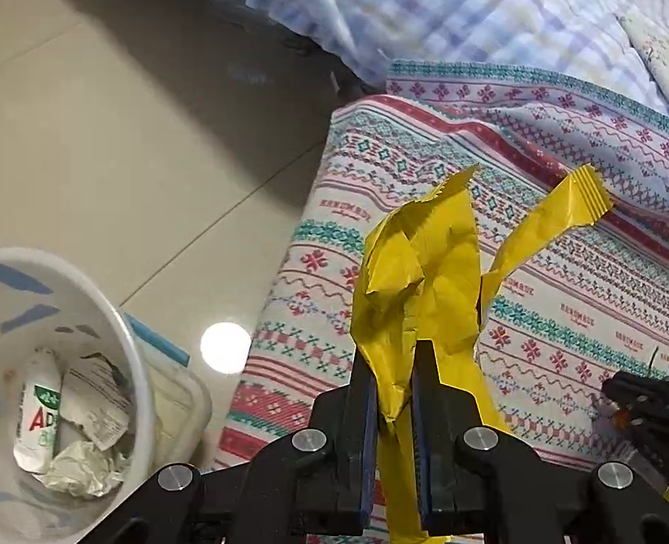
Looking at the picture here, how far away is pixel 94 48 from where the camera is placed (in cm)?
73.7

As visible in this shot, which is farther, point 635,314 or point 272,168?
point 272,168

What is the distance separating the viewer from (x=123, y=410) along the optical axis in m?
0.363

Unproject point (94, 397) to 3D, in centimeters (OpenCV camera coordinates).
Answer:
(-23.7, 12.3, 36.6)

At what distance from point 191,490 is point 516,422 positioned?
0.891 feet

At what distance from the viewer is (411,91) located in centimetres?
47.4

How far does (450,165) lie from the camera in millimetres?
365

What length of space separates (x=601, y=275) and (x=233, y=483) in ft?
1.355

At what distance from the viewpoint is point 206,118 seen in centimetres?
74.9

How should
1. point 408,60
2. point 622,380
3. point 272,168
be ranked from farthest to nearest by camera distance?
point 272,168 > point 408,60 > point 622,380

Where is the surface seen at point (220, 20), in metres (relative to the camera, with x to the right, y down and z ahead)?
(-0.284, -0.571, 0.872)

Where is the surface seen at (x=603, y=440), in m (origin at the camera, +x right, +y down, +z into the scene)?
(0.217, 0.146, 0.293)

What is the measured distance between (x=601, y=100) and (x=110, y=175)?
0.708 m

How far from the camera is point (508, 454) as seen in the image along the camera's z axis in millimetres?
73

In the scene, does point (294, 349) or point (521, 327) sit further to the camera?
point (521, 327)

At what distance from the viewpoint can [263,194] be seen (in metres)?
0.719

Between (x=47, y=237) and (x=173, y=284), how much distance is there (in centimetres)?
22.5

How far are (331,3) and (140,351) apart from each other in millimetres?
453

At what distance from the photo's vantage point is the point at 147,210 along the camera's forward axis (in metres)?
0.643

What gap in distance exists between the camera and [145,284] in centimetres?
59.6

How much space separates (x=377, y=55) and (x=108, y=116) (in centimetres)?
51.5

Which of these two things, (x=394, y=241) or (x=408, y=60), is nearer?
(x=394, y=241)

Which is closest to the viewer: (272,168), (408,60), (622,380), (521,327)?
(622,380)
